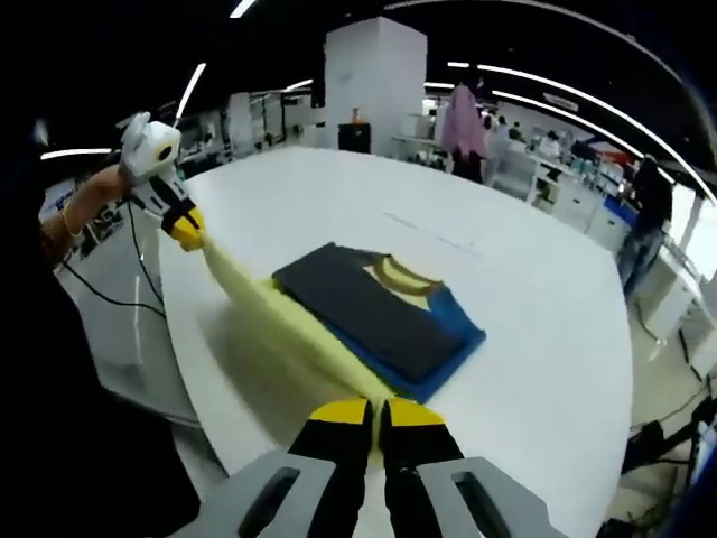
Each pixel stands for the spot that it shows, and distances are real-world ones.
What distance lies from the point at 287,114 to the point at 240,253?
5.057 m

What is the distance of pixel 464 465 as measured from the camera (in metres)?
0.054

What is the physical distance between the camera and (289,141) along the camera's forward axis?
13.744 feet

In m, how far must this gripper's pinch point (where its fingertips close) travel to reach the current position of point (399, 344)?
0.172

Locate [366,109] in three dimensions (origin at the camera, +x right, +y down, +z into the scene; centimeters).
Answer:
(-5.2, -214.8, 226.6)

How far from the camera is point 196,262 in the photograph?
0.458m

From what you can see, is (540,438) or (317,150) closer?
(540,438)

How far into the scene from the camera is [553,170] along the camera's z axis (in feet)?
4.829

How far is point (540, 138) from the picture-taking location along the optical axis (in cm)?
339.2

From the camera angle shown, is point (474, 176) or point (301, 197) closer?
point (301, 197)

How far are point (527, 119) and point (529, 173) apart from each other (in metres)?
3.814

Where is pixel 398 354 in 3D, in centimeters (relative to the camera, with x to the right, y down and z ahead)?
(3.4, 8.3, 28.5)

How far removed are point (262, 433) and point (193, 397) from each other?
0.120 m

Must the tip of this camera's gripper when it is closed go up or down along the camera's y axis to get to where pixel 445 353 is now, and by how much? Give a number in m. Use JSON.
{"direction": "down", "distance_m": 0.029}

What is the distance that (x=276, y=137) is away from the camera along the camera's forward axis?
410.0cm

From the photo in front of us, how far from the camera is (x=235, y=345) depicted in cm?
30.1

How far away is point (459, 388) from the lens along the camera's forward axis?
0.263 meters

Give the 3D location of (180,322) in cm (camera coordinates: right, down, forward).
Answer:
(-34.3, 6.2, 32.5)

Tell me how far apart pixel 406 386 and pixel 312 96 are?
3979 millimetres

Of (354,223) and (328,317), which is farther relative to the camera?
(354,223)

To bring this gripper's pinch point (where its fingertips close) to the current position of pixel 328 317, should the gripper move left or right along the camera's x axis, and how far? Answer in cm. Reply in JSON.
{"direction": "left", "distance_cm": 7.0}

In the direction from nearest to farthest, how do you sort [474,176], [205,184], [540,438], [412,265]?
[540,438] < [412,265] < [205,184] < [474,176]

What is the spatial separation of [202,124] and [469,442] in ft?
18.746

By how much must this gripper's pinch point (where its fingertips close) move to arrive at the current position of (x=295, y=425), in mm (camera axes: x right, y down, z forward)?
(-98, 101, 101)

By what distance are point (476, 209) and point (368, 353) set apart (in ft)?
1.954

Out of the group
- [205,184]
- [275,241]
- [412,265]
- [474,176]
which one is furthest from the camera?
[474,176]

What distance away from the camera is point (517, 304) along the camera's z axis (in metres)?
0.362
